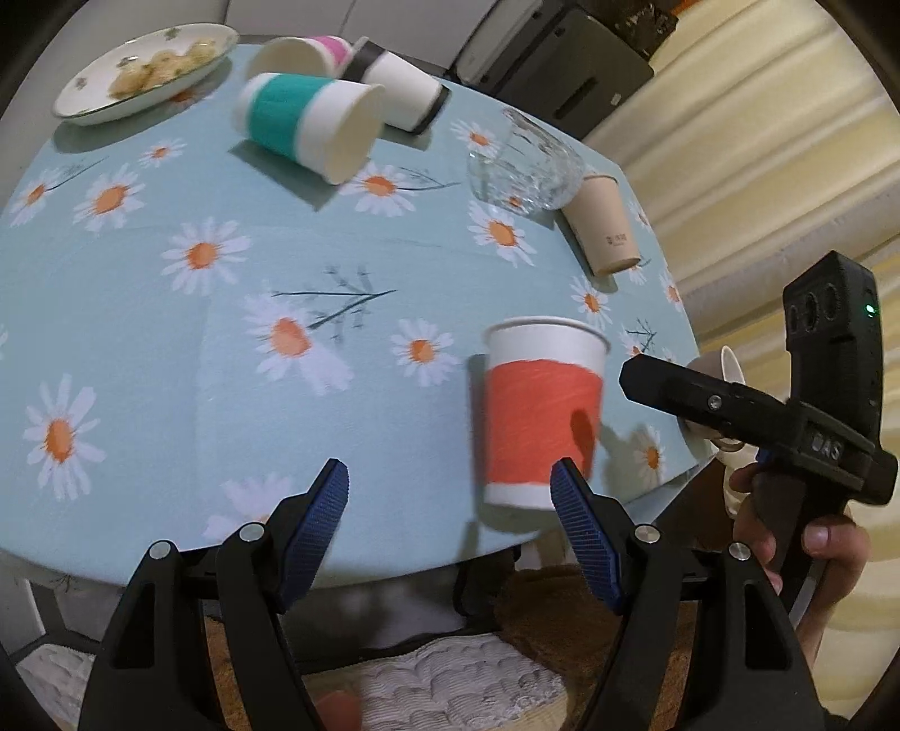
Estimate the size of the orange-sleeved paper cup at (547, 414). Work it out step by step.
Real size ~ 9.1 cm
Edges: (547, 316), (547, 509)
Size in pixels = 509 - 316 = 193 px
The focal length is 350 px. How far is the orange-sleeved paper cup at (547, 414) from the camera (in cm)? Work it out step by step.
Depth = focal length * real size / size in pixels = 350 * 9.1 / 193 = 16.5 cm
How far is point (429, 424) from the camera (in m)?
0.188
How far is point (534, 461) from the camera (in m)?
0.153
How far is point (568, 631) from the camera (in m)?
0.307
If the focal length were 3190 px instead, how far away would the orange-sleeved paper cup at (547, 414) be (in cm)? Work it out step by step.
Depth = focal length * real size / size in pixels = 3190 * 9.1 / 193 = 150.4 cm
